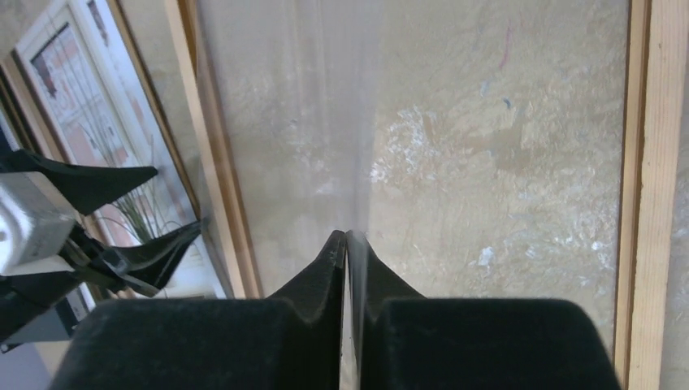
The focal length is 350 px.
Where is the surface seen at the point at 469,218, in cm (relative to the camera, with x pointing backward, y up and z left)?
(-25.2, -1.2, -8.4)

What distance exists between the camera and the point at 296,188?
0.307 metres

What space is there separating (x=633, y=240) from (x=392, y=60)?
0.624ft

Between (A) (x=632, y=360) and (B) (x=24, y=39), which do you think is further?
(B) (x=24, y=39)

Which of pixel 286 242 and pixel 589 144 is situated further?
pixel 286 242

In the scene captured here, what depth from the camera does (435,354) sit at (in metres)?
0.031

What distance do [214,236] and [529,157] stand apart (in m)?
0.299

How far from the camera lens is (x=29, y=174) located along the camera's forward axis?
21.1cm

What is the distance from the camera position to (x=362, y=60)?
0.827 feet

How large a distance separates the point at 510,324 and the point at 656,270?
0.813ft

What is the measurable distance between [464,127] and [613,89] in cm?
8.3

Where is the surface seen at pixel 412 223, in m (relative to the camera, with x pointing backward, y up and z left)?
(-0.271, -0.017, -0.047)

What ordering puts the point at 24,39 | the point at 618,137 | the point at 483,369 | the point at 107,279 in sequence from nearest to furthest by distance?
the point at 483,369 → the point at 618,137 → the point at 107,279 → the point at 24,39

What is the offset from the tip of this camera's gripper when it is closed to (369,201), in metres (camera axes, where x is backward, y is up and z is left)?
(-0.132, 0.014, -0.016)

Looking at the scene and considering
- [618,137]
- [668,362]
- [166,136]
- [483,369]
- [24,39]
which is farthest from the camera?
[24,39]

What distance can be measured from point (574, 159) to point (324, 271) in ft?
0.627

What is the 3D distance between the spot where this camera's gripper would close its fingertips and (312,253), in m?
0.177

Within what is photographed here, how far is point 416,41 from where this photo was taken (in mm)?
234

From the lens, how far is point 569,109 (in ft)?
0.682

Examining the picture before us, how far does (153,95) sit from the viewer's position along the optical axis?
0.346 meters

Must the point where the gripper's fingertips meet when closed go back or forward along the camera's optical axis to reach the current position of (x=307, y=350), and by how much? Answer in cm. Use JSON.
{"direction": "back", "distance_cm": 10.0}

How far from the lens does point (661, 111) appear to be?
7.23 inches

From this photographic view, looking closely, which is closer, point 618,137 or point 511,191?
point 618,137

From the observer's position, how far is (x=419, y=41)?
23.3 cm

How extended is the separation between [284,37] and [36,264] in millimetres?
228

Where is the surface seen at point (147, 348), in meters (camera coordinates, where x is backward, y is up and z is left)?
(-0.031, -0.013, 0.018)

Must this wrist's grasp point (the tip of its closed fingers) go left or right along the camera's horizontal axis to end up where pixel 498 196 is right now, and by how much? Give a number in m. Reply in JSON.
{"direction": "right", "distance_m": 0.102}
